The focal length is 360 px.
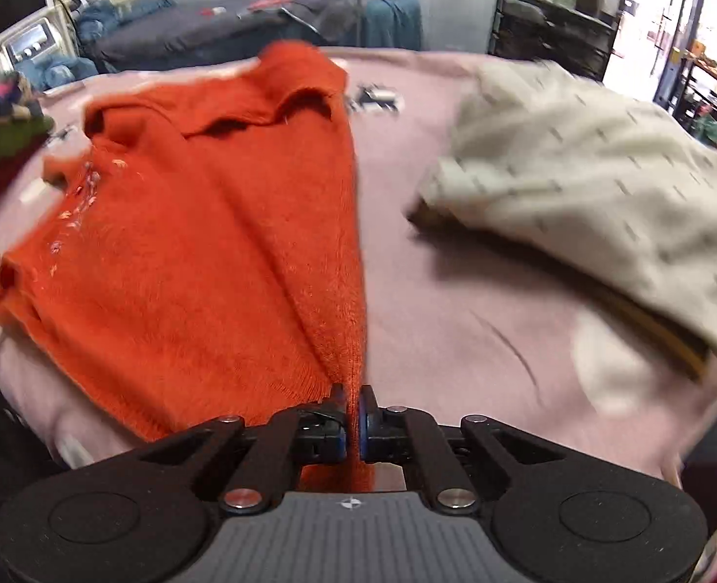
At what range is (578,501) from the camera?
1.86 inches

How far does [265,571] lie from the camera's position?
0.123ft

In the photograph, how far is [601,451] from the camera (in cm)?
12.8

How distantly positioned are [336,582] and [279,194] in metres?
0.23

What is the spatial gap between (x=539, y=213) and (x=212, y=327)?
0.525 feet

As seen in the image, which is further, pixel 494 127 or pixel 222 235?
pixel 222 235

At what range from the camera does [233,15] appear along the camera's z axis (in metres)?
0.83

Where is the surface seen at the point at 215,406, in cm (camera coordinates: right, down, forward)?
(-6.0, 4.7, 13.8)

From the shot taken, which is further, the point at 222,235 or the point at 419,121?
the point at 419,121

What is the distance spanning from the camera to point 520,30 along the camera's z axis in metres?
0.71

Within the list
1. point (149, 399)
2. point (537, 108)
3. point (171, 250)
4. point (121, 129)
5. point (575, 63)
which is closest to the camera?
point (149, 399)

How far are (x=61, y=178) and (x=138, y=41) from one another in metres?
1.17

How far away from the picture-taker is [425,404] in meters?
0.16

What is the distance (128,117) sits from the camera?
27.0 centimetres

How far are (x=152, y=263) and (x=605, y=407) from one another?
0.856ft

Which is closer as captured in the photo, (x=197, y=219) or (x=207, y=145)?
(x=197, y=219)

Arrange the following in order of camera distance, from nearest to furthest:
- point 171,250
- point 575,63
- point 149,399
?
point 149,399 < point 171,250 < point 575,63

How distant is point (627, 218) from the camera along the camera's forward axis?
5.40 inches

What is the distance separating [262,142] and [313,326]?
210 millimetres

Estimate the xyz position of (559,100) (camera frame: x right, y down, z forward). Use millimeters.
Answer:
(116, -111, 165)

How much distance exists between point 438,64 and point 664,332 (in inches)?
16.70

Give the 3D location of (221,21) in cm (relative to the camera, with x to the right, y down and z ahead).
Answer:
(-42.6, -85.6, 84.9)

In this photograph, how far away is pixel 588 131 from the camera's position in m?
0.16
